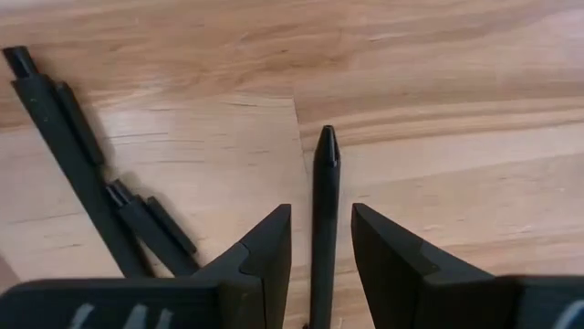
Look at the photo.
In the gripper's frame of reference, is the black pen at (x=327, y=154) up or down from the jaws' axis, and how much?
up 2.1 centimetres
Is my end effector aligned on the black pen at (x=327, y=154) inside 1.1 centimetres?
no
